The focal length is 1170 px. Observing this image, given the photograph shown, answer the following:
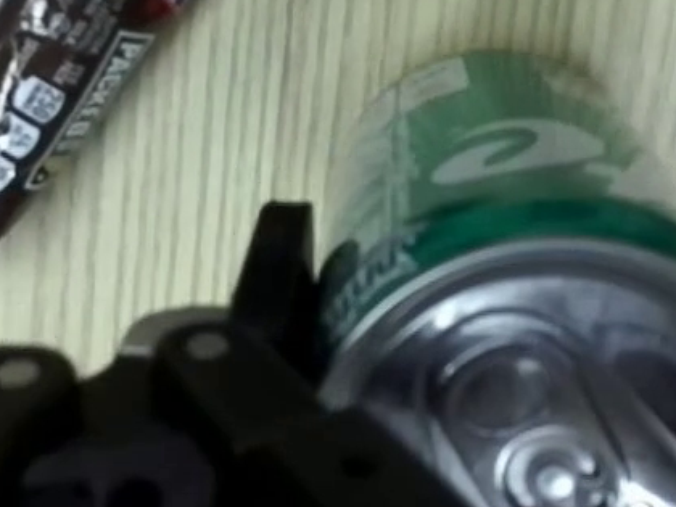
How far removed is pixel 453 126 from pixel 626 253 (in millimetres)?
46

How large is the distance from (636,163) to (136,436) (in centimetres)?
7.6

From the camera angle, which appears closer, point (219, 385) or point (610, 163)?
point (219, 385)

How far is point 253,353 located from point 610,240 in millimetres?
41

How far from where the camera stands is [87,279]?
249 millimetres

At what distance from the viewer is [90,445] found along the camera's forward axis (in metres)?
0.12

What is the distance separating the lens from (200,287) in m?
0.25

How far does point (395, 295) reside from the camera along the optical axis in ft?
0.43

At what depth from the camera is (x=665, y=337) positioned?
13.1cm

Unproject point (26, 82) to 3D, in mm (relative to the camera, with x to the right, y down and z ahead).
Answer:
(-55, -30, 203)

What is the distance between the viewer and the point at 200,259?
24.5 cm

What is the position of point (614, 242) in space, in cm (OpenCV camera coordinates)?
(3.0, -0.1, 12.9)

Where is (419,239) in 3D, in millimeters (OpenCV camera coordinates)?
(9, -2, 137)

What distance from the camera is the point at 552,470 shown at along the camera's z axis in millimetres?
136

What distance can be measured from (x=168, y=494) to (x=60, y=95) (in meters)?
0.11

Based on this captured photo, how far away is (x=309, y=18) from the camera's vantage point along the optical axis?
22.2 centimetres

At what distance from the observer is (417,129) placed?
17.4 cm

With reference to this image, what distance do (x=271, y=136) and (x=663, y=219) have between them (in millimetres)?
111

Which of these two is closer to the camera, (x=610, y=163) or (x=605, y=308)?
(x=605, y=308)

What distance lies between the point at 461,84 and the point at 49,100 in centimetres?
7.3
